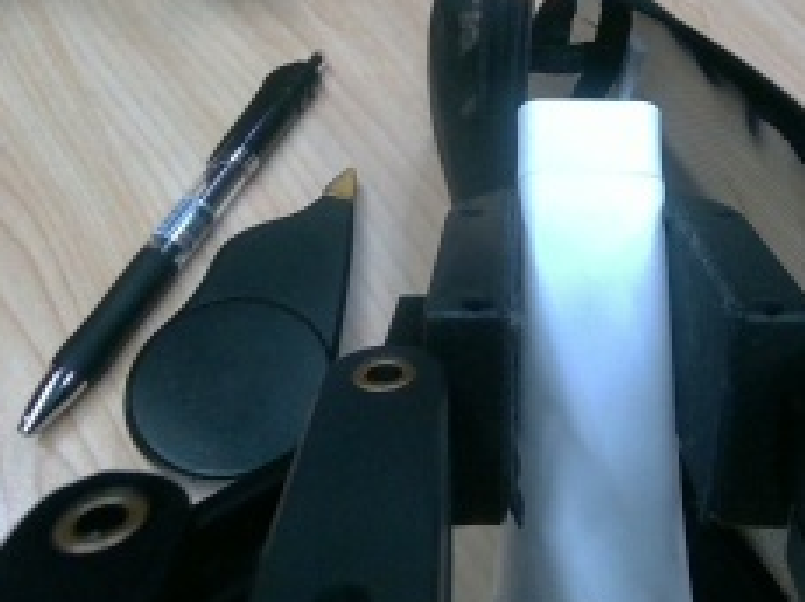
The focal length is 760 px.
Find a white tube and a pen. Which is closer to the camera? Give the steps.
White tube: at (593, 568), depth ≈ 8.4 cm
Pen: at (89, 351), depth ≈ 19.0 cm
Comparison: 8.4 < 19.0
Answer: white tube
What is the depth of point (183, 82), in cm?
25.9
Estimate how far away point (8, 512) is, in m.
0.173
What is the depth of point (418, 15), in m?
0.301
